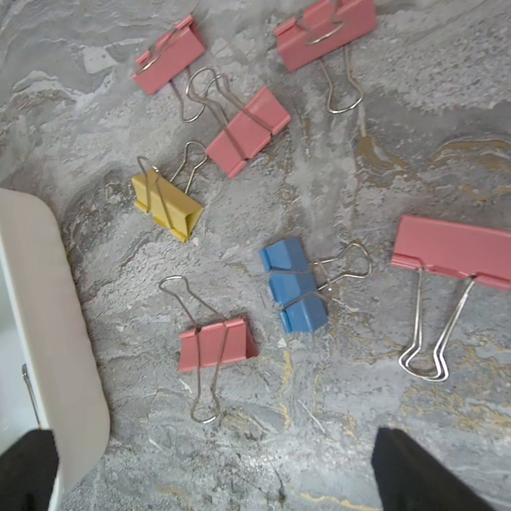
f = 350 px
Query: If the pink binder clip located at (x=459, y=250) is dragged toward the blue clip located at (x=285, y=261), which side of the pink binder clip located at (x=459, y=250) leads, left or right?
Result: Left.
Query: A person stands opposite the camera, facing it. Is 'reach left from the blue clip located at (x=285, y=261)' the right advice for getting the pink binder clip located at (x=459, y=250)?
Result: Yes.
